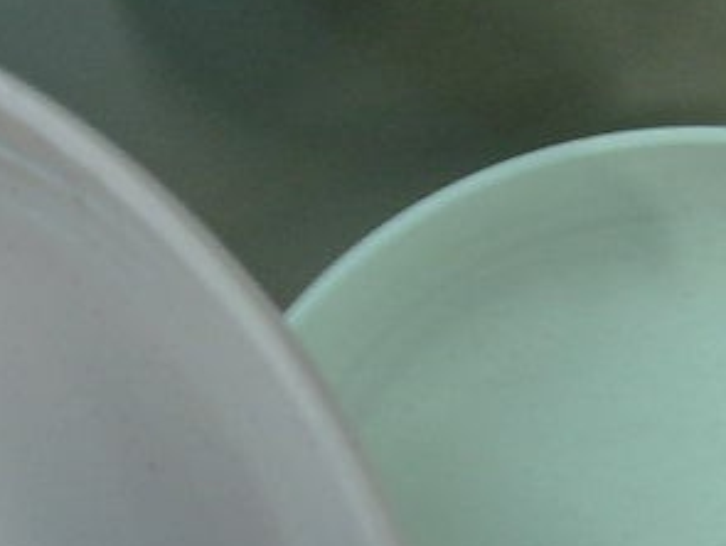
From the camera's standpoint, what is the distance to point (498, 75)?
25.5 centimetres

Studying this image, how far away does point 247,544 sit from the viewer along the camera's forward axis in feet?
0.548

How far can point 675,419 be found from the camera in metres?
0.245

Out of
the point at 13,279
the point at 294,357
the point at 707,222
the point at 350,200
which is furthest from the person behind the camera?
the point at 350,200

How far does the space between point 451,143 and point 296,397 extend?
12.1cm

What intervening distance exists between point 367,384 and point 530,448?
0.039m

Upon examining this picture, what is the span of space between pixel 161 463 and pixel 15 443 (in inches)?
0.98

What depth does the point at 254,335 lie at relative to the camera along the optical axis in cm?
14.8

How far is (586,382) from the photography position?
24.8cm

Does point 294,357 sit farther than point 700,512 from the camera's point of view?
No

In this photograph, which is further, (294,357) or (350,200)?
(350,200)

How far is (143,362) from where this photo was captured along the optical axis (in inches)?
6.51

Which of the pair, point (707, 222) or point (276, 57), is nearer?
point (707, 222)

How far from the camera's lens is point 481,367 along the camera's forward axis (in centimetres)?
25.1

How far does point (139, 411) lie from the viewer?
16.7 cm

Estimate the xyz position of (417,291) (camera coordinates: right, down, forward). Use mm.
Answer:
(12, 4, 246)

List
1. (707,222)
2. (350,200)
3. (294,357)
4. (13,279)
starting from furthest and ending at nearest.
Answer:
(350,200) > (707,222) > (13,279) > (294,357)

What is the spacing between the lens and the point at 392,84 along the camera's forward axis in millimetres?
258

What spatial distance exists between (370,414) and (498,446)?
2.9 cm

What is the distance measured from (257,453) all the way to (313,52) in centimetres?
12.3

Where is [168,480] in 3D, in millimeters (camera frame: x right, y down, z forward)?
(-29, 31, 169)

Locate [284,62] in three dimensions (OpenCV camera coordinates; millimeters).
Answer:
(-18, -47, 261)

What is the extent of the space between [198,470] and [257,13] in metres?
0.128
